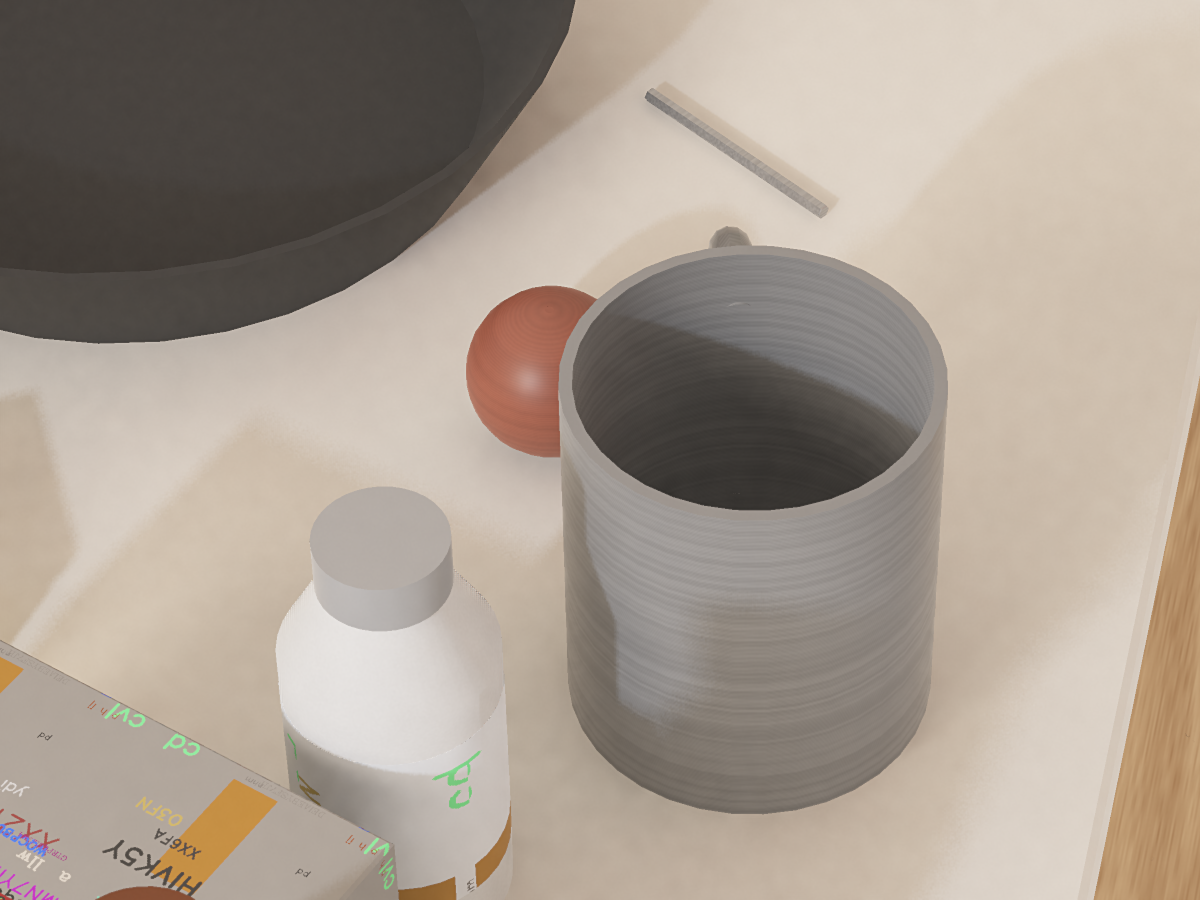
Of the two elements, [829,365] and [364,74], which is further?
[364,74]

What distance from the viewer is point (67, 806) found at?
2.942 ft

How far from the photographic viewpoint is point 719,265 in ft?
3.219

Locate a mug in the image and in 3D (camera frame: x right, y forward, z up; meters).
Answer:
[751, 602], at (0.033, 0.940, -0.034)

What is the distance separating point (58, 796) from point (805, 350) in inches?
8.39

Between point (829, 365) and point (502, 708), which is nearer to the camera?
point (502, 708)

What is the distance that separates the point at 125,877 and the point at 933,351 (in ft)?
0.714

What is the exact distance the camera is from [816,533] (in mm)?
927

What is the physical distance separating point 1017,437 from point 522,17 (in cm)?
18.8

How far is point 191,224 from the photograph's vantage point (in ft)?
3.709

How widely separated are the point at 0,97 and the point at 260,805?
33.4cm

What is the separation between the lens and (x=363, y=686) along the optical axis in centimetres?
90.8

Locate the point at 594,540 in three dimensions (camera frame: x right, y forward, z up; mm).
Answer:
(-1, 954, -20)

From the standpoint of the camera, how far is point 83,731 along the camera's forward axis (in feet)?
2.989

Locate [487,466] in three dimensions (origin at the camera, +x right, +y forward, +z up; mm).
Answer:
(-28, 1073, -4)

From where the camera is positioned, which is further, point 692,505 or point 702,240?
point 702,240

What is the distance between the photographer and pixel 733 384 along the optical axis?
1010mm

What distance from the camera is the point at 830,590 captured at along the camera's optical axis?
942 mm
